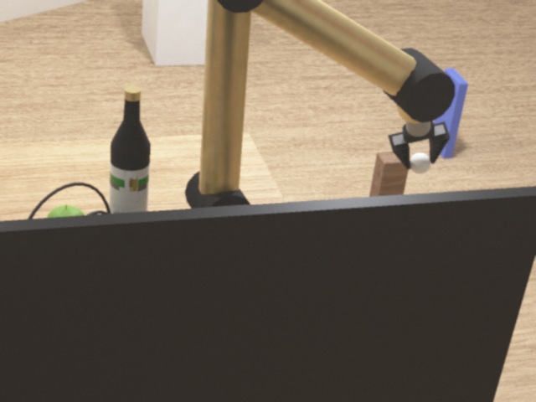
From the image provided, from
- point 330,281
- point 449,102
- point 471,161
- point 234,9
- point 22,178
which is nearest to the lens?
point 330,281

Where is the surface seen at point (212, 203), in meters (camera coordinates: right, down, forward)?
(-0.101, 0.004, 1.885)

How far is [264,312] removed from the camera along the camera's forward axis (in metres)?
1.196

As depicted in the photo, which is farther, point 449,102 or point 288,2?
point 449,102

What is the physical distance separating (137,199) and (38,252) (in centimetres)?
91.5

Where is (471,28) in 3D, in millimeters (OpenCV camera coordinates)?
(1024, -872, 5233)

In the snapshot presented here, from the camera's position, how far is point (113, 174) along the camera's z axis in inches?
77.13

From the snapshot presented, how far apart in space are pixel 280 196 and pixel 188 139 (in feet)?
0.986

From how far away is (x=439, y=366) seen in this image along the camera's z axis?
4.350 feet

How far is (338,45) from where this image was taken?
176.1 cm

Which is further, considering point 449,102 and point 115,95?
point 115,95

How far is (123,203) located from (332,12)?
0.550 meters

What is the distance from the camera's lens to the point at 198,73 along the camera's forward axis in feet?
14.622

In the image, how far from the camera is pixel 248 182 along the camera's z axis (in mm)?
2241

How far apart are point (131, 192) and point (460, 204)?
2.994 ft

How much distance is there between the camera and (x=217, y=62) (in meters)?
1.762

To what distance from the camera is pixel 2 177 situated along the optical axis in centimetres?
215.8
